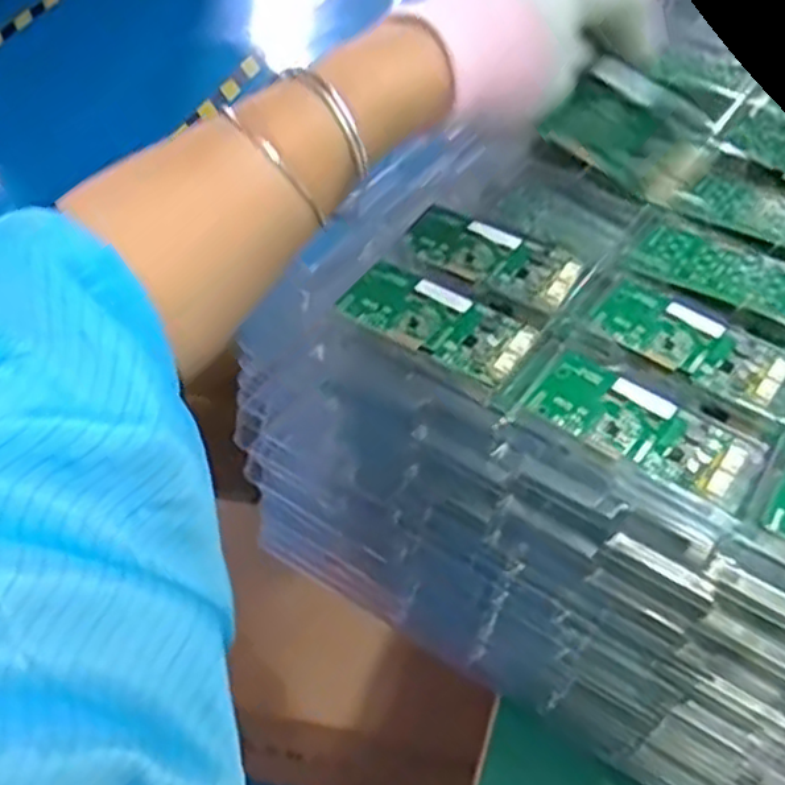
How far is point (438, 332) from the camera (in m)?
0.426
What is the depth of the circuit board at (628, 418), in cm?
39.7
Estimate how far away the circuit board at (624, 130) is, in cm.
43.6
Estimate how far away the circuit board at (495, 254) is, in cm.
46.7
